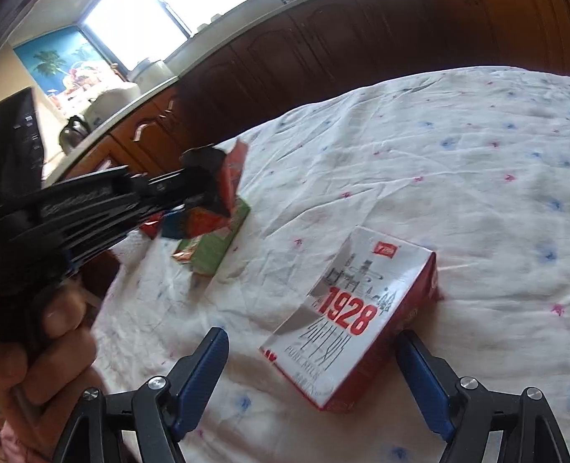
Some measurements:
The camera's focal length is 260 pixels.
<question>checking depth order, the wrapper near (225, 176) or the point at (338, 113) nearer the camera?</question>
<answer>The wrapper near (225, 176)</answer>
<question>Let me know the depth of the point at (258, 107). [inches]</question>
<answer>53.0 inches</answer>
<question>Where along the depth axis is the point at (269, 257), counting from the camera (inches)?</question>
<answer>7.8 inches</answer>
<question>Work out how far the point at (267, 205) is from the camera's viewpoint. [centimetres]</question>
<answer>24.8 centimetres</answer>
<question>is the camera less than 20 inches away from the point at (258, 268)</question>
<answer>Yes</answer>
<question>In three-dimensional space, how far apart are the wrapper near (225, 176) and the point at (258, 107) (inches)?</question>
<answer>54.6 inches</answer>
